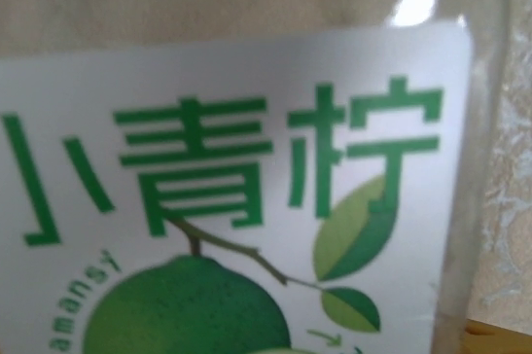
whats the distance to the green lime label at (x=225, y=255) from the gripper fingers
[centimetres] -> 6.0 centimetres.
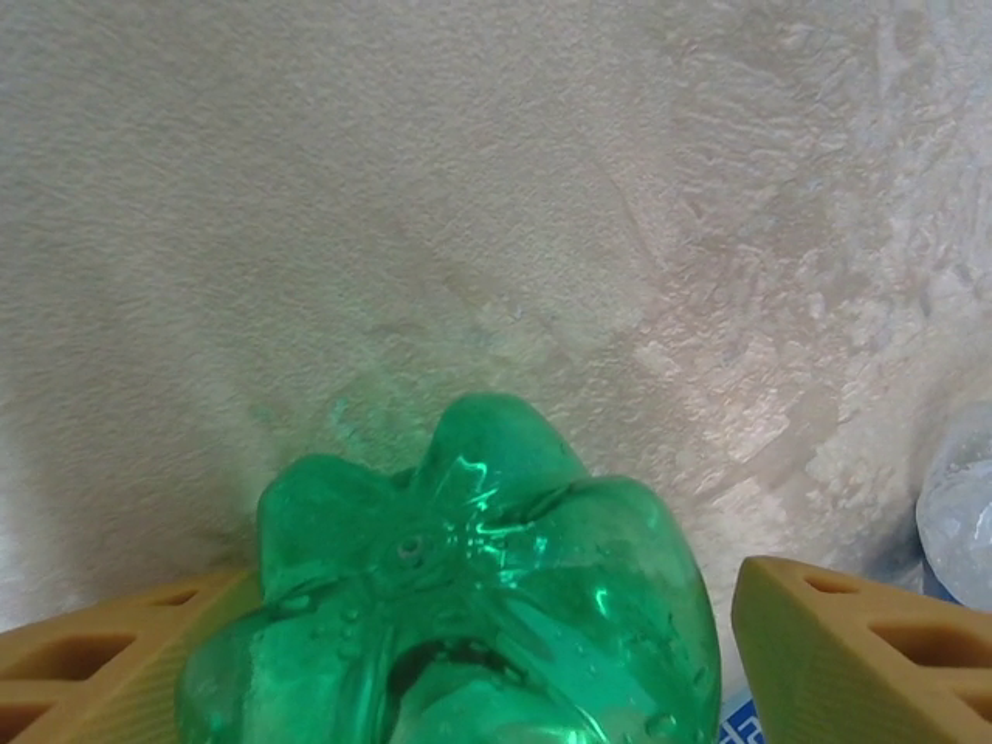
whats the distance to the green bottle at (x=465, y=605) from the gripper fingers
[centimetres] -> 2.9 centimetres.
